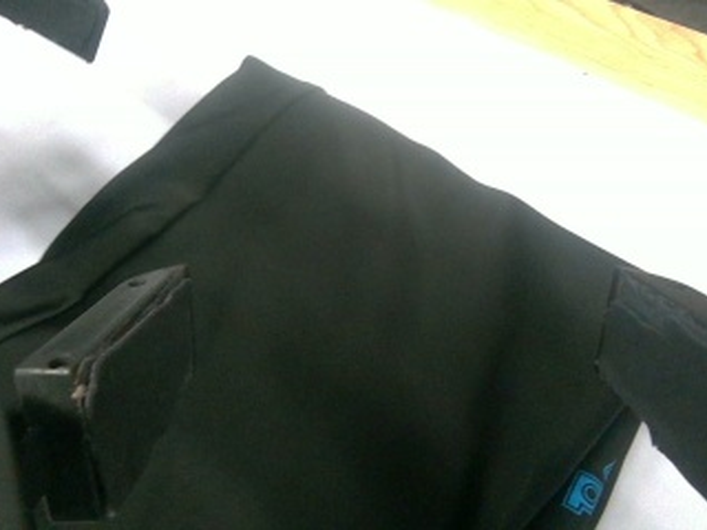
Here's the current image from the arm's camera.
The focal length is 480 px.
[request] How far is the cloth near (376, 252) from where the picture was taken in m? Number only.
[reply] 0.183
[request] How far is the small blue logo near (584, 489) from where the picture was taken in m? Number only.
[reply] 0.138
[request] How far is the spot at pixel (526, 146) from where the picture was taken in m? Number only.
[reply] 0.215
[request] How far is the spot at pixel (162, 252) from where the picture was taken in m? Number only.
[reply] 0.187
